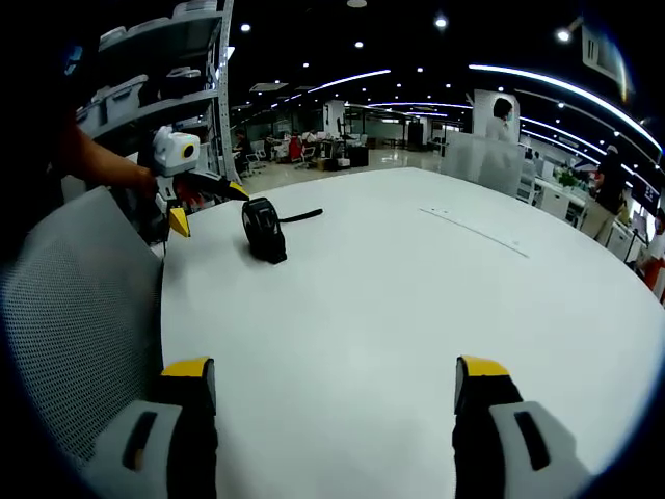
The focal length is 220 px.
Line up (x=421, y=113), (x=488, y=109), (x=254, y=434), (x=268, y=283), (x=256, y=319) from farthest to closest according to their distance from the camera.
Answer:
(x=421, y=113) → (x=488, y=109) → (x=268, y=283) → (x=256, y=319) → (x=254, y=434)

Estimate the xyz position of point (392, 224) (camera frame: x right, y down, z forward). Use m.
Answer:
(0.113, -0.067, 0.438)

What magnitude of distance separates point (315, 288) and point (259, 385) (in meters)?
0.142

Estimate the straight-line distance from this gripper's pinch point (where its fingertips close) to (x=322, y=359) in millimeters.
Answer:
75

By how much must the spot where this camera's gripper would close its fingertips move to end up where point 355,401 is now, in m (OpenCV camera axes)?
(0.011, 0.058, 0.027)

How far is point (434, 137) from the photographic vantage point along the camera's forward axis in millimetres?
5245

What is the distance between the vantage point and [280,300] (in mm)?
256

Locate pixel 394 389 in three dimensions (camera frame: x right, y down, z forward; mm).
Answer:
(49, 114, 160)

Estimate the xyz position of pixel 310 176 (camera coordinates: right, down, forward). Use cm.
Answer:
(-52.6, -157.0, 407.0)

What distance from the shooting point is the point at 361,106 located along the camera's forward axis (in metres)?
5.169

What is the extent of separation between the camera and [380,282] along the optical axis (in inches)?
11.21

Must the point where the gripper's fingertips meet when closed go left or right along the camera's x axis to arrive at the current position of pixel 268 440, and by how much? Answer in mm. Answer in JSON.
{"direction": "left", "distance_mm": 57}

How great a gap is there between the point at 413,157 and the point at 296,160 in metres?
2.950

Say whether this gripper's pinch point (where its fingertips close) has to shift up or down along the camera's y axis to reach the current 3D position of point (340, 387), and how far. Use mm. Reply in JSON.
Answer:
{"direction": "down", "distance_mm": 50}

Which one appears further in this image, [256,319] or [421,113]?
[421,113]

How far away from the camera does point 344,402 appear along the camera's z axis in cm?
15.2

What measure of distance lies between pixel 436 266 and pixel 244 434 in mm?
320

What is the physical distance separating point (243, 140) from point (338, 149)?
7.684 feet

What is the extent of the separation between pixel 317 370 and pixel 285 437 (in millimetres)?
70

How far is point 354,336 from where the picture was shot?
212 millimetres

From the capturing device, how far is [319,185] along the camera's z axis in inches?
27.91

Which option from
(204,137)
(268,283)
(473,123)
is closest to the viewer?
(268,283)

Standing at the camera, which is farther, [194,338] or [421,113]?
[421,113]

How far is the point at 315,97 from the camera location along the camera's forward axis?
202.16 inches

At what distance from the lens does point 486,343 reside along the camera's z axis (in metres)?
0.186

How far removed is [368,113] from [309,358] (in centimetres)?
666.5

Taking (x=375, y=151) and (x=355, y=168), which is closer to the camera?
(x=355, y=168)
